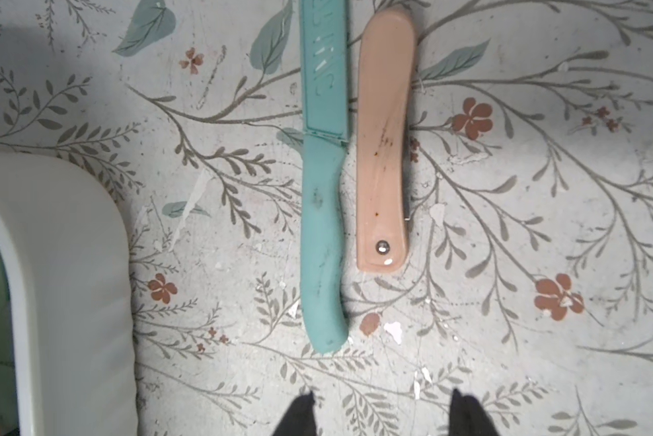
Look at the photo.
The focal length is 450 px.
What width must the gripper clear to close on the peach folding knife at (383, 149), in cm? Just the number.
2.0

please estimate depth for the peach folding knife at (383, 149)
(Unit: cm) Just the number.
17.9

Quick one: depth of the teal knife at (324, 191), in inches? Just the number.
7.4

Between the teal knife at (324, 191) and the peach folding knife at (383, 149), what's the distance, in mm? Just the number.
31

